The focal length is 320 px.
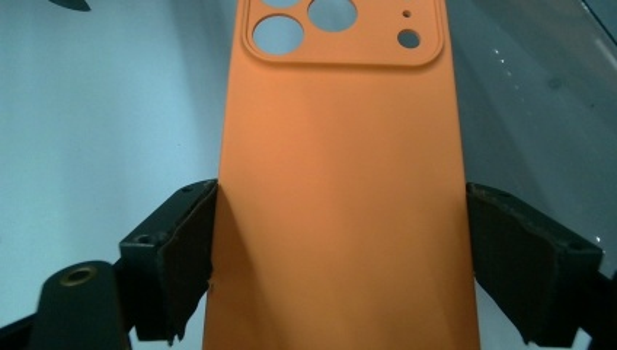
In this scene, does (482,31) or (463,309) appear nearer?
(463,309)

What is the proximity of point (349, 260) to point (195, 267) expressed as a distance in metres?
0.037

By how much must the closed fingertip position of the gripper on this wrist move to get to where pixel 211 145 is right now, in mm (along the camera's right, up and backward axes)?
(-62, 23, -63)

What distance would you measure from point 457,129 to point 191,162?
13.5 cm

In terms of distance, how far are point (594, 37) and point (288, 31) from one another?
0.616ft

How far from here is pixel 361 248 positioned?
8.0 centimetres

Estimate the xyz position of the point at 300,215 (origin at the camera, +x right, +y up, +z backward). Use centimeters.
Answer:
(-0.2, -1.0, -8.2)

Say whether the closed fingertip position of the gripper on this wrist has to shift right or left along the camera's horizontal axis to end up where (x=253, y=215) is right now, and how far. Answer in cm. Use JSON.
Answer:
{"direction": "left", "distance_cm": 2.3}

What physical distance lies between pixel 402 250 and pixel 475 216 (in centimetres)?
2.1

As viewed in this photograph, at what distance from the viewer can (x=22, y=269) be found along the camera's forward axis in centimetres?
15.5

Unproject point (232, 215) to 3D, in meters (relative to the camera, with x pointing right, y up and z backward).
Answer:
(-0.020, -0.011, -0.083)

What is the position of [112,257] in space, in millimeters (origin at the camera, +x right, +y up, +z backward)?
(-97, -41, -157)

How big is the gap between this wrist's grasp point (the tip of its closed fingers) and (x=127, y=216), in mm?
116

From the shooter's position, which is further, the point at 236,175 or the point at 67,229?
the point at 67,229

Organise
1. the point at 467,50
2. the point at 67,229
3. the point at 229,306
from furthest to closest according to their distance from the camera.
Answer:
the point at 467,50, the point at 67,229, the point at 229,306

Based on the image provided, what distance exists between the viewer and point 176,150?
17.5cm

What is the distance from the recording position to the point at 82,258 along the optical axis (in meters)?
0.157

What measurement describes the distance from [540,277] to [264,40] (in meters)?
0.187

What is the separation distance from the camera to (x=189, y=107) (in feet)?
0.603

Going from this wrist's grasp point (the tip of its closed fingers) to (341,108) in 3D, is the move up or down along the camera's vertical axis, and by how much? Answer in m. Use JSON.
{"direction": "up", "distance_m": 0.025}

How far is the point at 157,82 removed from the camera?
18.9cm

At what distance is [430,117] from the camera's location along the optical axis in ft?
0.288

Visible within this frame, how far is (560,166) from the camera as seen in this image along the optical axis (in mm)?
168

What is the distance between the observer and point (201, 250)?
0.076 meters

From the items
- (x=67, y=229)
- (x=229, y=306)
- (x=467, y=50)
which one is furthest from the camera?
(x=467, y=50)

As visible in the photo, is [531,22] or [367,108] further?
[531,22]

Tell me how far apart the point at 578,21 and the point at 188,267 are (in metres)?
0.261
